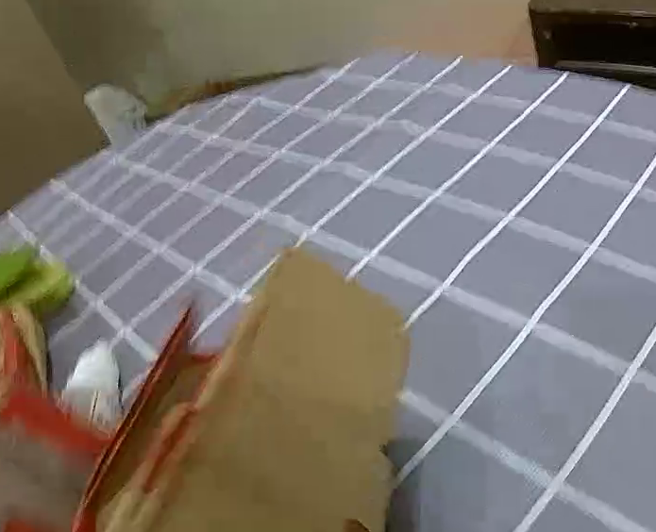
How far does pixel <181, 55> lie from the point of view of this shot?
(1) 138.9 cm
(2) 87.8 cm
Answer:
(1) 138.9 cm
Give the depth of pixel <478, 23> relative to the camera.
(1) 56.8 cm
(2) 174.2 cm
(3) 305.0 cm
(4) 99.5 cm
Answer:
(4) 99.5 cm
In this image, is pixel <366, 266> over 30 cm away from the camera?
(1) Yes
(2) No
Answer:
(2) No
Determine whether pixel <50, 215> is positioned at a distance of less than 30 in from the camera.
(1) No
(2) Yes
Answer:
(2) Yes
